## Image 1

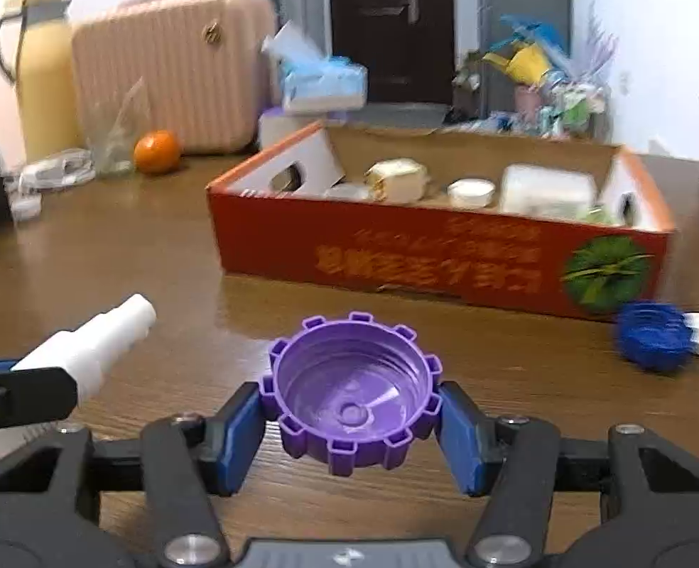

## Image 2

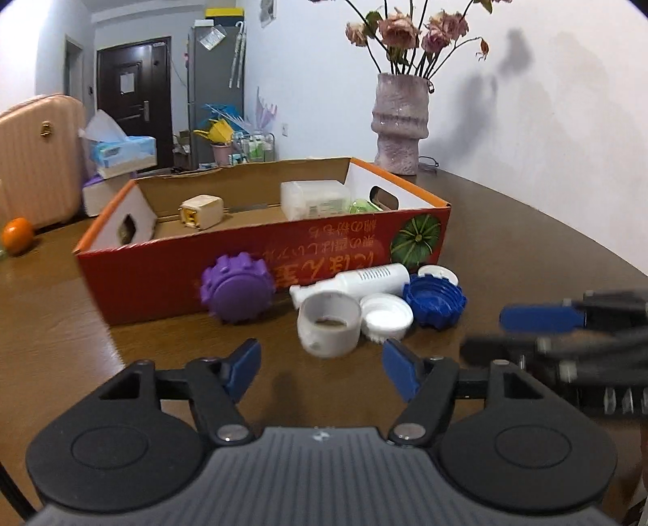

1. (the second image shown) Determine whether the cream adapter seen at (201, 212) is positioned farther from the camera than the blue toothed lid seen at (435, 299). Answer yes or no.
Yes.
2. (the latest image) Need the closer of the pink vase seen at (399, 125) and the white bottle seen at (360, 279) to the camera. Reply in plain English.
Of the pink vase seen at (399, 125) and the white bottle seen at (360, 279), the shallower in depth is the white bottle.
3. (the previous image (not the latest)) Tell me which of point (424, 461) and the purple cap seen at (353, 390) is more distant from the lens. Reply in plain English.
Of point (424, 461) and the purple cap seen at (353, 390), the one sitting further away is point (424, 461).
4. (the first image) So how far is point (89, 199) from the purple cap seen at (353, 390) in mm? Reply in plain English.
The 3D distance between point (89, 199) and the purple cap seen at (353, 390) comes to 593 millimeters.
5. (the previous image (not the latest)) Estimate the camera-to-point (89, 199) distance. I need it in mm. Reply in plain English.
Point (89, 199) sits 616 millimeters from the camera.
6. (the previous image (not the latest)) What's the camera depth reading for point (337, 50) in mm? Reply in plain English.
The z-distance from the camera to point (337, 50) is 4654 millimeters.
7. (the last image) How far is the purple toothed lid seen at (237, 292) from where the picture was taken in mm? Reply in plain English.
Measured from the camera, the purple toothed lid seen at (237, 292) is 203 millimeters away.
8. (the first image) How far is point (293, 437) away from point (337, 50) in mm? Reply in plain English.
The 3D distance between point (293, 437) and point (337, 50) comes to 5052 millimeters.
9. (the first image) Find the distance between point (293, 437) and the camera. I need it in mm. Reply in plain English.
From where the picture was taken, point (293, 437) is about 126 millimeters away.
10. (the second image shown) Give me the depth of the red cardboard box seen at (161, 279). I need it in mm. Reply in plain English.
The z-distance from the camera to the red cardboard box seen at (161, 279) is 201 millimeters.
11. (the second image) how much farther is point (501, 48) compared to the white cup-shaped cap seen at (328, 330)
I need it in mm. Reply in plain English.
Compared with the white cup-shaped cap seen at (328, 330), point (501, 48) is farther from the lens by 297 millimeters.
